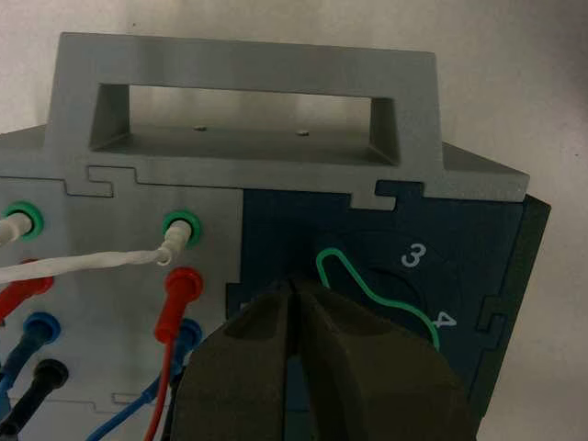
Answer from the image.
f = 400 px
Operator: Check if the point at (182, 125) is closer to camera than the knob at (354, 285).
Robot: Nope
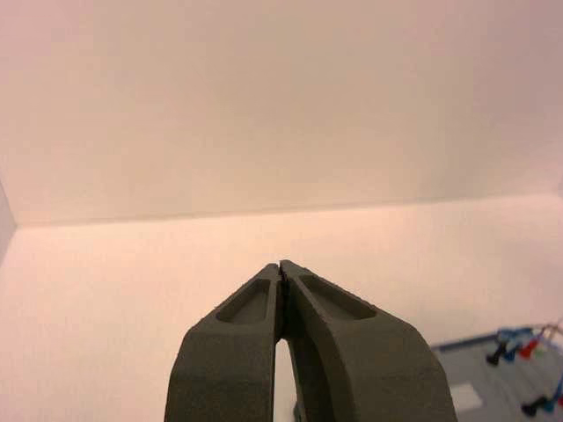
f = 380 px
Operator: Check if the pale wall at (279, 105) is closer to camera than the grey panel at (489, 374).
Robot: Nope
